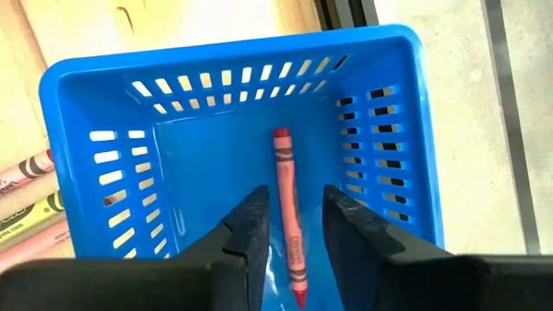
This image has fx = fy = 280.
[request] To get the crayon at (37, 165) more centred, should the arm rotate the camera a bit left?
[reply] yes
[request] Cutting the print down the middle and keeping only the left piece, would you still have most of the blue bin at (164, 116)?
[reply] yes
